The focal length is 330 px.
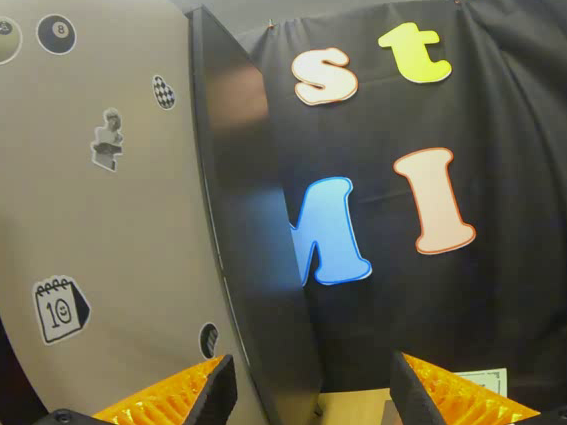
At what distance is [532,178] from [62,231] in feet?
2.881

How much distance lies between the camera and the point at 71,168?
19.0 centimetres

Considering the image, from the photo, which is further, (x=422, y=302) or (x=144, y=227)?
(x=422, y=302)

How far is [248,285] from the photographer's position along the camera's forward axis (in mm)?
414

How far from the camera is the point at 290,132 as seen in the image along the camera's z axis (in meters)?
0.876

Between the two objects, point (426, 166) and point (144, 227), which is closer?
point (144, 227)

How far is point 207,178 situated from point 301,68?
661 millimetres

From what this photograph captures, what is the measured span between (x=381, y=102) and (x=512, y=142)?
1.184 ft

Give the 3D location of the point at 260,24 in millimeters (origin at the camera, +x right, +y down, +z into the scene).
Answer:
(-81, -690, 902)

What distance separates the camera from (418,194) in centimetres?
78.8

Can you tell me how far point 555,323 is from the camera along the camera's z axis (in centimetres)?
57.9

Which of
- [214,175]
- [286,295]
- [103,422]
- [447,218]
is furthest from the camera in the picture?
[447,218]

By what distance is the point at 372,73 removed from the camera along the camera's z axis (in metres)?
0.819

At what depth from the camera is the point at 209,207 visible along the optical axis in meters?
0.385

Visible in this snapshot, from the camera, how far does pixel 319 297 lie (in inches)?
34.09

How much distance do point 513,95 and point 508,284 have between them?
1.801 ft

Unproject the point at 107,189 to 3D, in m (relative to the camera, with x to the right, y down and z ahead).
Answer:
(-0.133, -0.023, 0.224)

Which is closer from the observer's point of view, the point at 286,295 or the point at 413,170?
the point at 286,295

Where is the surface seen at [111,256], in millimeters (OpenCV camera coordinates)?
(-125, 32, 214)

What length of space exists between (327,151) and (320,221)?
21.1cm

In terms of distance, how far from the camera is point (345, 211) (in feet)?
2.772

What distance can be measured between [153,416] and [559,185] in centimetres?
84.8

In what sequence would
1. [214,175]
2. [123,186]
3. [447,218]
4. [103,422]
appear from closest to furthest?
[103,422] < [123,186] < [214,175] < [447,218]
